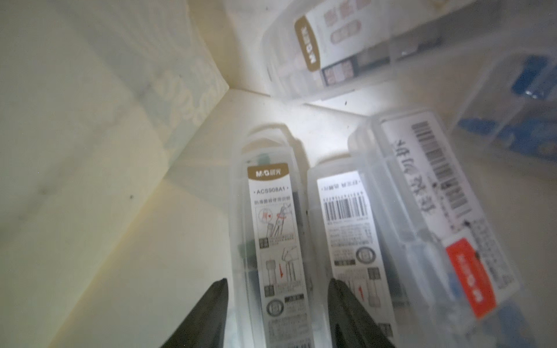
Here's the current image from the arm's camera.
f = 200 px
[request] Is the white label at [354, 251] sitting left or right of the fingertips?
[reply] right
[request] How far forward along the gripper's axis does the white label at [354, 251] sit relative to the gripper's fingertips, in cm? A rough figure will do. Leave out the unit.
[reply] 1
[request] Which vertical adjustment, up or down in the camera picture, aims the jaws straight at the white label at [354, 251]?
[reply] up
